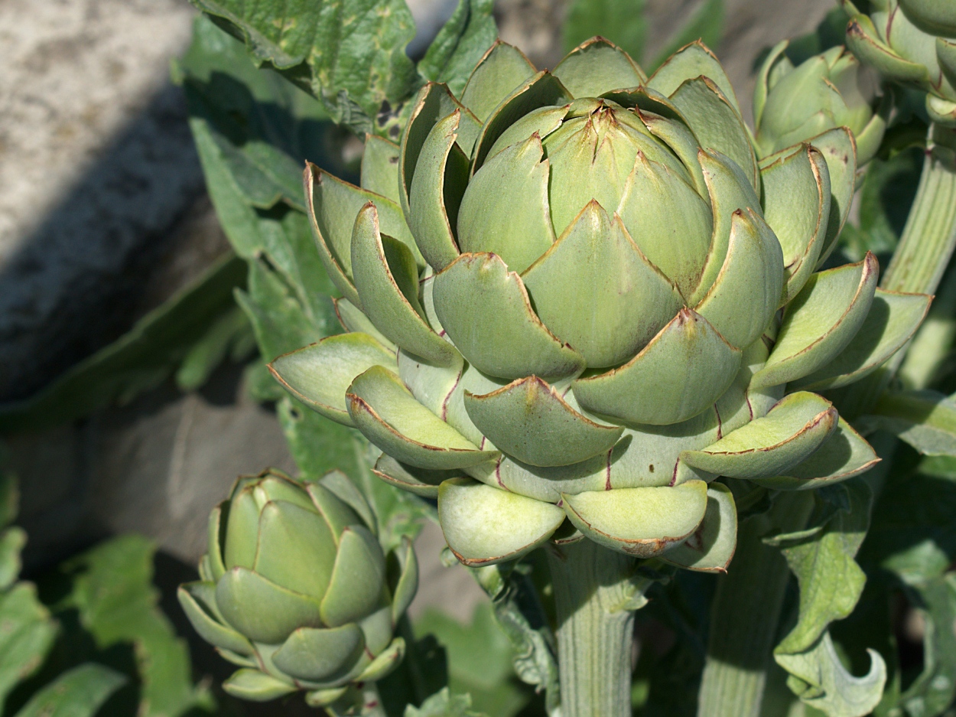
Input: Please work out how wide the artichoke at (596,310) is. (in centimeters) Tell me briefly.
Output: Looks like 10.5 cm.
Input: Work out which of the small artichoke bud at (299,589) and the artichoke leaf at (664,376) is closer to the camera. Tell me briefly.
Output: The artichoke leaf, I think.
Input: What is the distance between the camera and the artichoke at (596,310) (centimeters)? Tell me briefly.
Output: 23.5 cm or so.
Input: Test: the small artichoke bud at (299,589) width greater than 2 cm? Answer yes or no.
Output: yes
